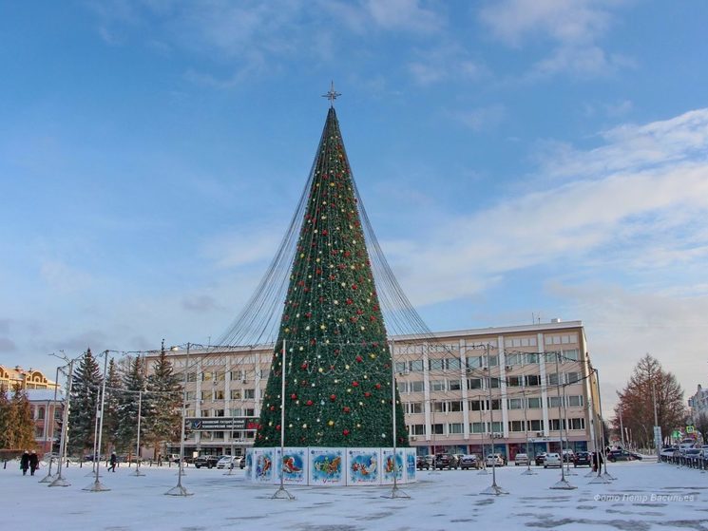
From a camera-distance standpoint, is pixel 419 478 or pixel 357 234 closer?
pixel 357 234

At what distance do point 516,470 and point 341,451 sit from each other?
2882 centimetres

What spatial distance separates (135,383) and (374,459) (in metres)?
50.7

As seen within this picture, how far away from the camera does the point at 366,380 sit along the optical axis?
98.5ft

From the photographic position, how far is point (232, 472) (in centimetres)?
5285

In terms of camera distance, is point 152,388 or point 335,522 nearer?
point 335,522

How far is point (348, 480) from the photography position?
29203mm

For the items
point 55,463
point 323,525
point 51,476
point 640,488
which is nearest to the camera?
point 323,525

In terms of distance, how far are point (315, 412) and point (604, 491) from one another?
12.2 m

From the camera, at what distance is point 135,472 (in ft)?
154

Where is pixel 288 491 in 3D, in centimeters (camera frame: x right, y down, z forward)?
(-247, 853, 2574)

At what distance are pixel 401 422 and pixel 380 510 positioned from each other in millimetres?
11773

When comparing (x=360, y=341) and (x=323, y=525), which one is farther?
(x=360, y=341)

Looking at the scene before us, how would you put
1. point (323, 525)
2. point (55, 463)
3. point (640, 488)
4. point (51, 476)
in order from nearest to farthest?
point (323, 525) < point (640, 488) < point (51, 476) < point (55, 463)

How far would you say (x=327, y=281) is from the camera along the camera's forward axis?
31.1 metres

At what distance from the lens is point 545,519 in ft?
56.7

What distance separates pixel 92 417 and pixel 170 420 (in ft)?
27.8

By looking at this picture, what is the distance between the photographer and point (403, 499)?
23.7m

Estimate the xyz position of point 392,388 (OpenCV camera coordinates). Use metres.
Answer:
(1.69, 5.50, 30.37)

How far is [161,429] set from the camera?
74.0 m

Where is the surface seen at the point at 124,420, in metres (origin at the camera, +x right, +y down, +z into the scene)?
(-24.57, 16.55, 72.89)

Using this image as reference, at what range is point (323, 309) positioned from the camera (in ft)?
101

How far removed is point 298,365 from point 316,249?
5.45 meters
